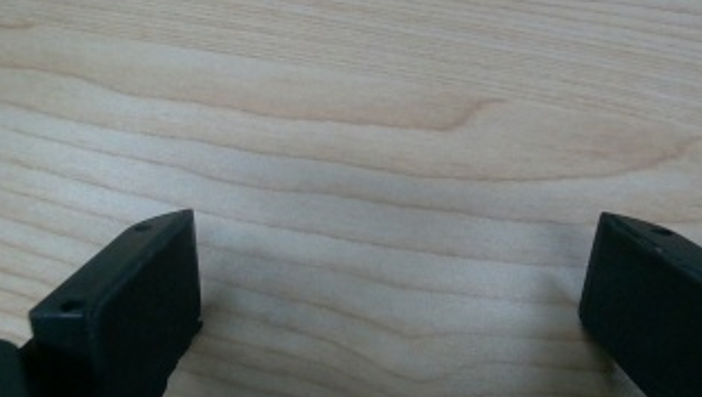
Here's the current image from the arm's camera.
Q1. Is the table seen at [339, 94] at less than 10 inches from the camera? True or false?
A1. True.

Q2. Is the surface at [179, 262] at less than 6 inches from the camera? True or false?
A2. True.

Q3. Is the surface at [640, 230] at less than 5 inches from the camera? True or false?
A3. True.

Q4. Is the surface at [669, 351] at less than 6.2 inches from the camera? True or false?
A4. True.

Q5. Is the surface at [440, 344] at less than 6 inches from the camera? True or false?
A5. True.

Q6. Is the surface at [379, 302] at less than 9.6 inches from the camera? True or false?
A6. True.

